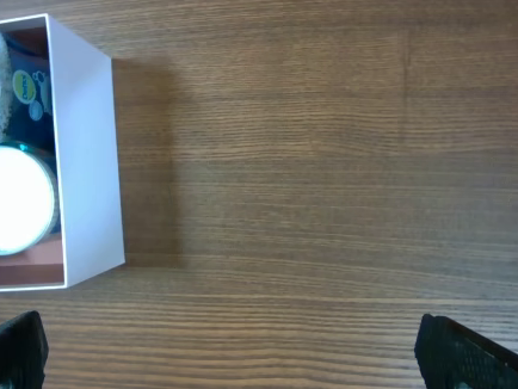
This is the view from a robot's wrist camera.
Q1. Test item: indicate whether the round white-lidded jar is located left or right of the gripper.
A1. left

